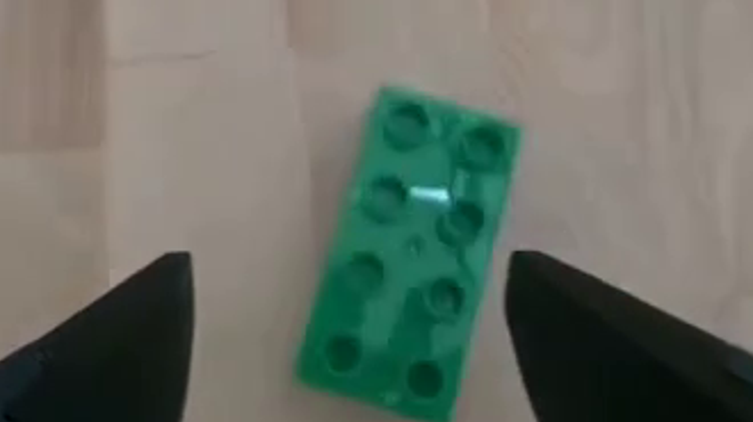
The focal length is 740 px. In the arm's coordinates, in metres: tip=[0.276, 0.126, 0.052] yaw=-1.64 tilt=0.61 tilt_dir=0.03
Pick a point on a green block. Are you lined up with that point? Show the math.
Green block: pixel (411, 288)
Where the gripper would land if lowered straight down: (345, 297)
Error right in the image ≈ 0.013 m
Error up in the image ≈ 0.002 m
Image right, in the arm's axes = (cos(yaw), sin(yaw)) = (cos(-1.64), sin(-1.64)) = (-0.069, -0.998)
Image up, in the arm's axes = (-sin(yaw), cos(yaw)) = (0.998, -0.069)
Move = error right * image right + error up * image up = 0.013 * (-0.069, -0.998) + 0.002 * (0.998, -0.069) = (0.001, -0.013) m
New position = tip + move = (0.276, 0.126) + (0.001, -0.013) = (0.277, 0.113) m
Length of the move = sqrt(0.001^2 + (-0.013)^2) = 0.013 m
Lined up (within 0.02 m)? 0.013 < 0.02, so yes
